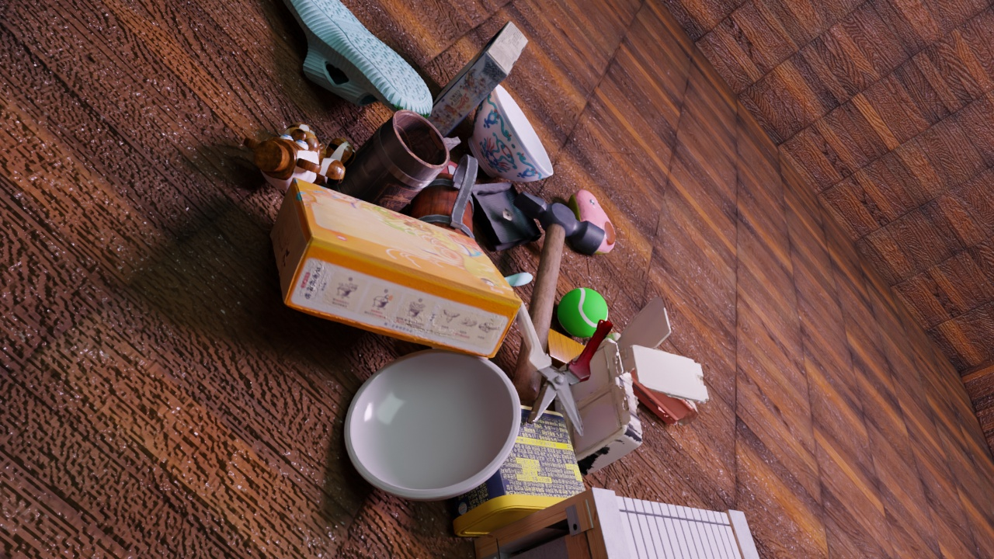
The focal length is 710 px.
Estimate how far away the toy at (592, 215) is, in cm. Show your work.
Edge pixels: (577, 191), (610, 251)
True span: about 10.6 cm
Span in pixels = sqrt((610 - 577)^2 + (251 - 191)^2) = 68 px
Depth = focal length * true span / span in pixels = 710 * 10.6 / 68 = 110.7 cm
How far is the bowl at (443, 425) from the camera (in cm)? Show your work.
Edge pixels: (344, 425), (520, 425)
True span: about 15.1 cm
Span in pixels = 520 - 344 = 176 px
Depth = focal length * true span / span in pixels = 710 * 15.1 / 176 = 60.9 cm
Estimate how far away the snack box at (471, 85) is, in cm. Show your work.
Edge pixels: (522, 33), (433, 125)
True span: about 17.2 cm
Span in pixels = sqrt((522 - 433)^2 + (125 - 33)^2) = 128 px
Depth = focal length * true span / span in pixels = 710 * 17.2 / 128 = 95.4 cm
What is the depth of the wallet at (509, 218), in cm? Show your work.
Edge pixels: (480, 183), (512, 247)
True span: about 9.6 cm
Span in pixels = sqrt((512 - 480)^2 + (247 - 183)^2) = 72 px
Depth = focal length * true span / span in pixels = 710 * 9.6 / 72 = 94.7 cm
